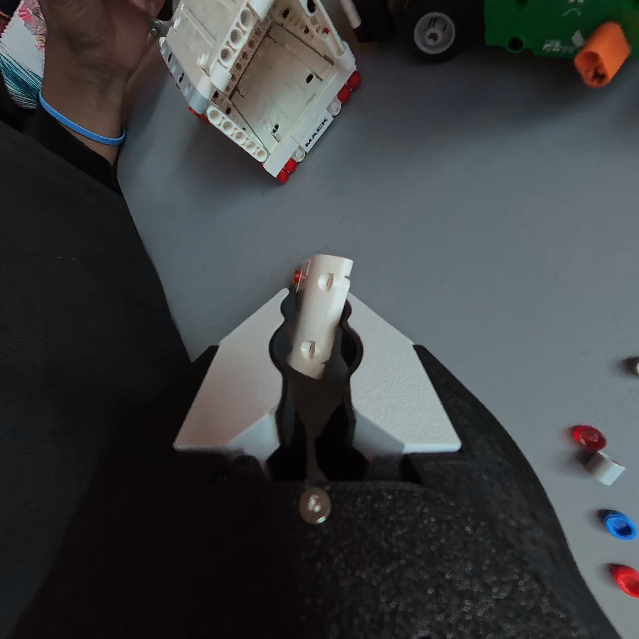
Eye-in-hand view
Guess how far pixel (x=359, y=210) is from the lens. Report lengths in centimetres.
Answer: 15.2 cm
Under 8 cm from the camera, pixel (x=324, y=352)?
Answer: no
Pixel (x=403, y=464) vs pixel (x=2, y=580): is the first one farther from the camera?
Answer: no
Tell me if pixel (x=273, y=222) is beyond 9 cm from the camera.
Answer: yes
